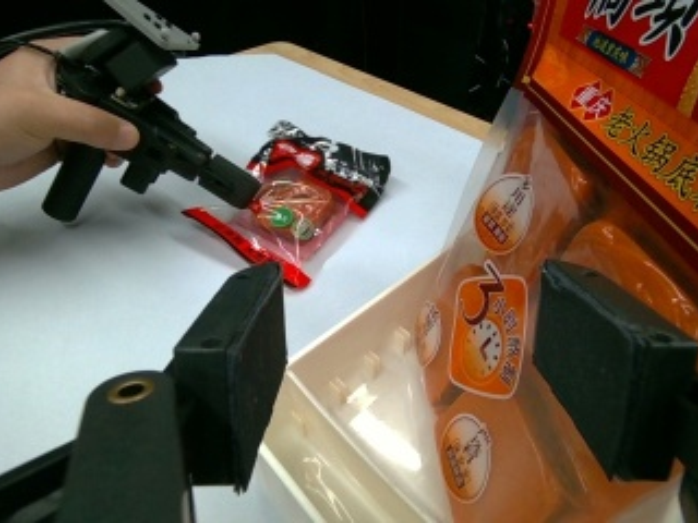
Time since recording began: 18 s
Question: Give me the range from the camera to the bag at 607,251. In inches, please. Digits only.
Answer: 5.6

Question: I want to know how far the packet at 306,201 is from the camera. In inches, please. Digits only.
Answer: 14.5

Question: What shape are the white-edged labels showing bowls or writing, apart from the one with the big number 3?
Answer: They are oval.

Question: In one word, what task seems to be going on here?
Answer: Packing

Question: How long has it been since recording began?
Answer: 18 seconds

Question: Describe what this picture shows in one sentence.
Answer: Two black gripper jaws are near a large orange and red package with Chinese writing in a pale tray, while a hand holding a black device reaches towards a small red and black packet on a white table.

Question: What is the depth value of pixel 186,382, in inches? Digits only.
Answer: 2.7

